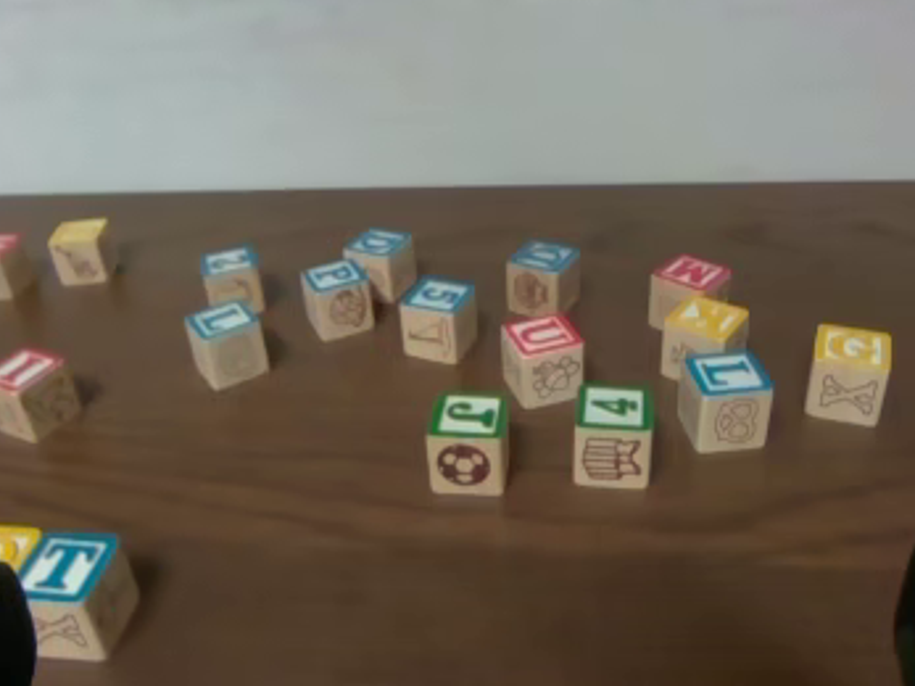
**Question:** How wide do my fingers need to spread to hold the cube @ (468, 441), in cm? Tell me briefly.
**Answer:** Width-wise, the cube @ (468, 441) comes in at 3.1 cm.

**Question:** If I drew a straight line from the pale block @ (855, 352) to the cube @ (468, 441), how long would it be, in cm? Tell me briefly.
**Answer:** distance from the pale block @ (855, 352) to the cube @ (468, 441) is roughly 17.2 cm

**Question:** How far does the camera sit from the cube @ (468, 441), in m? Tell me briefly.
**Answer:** Relative to the camera, the cube @ (468, 441) sits at a depth of 0.337 m.

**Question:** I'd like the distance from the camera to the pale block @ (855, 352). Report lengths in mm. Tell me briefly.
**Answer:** In camera coordinates, the pale block @ (855, 352) has a depth of 365 mm.

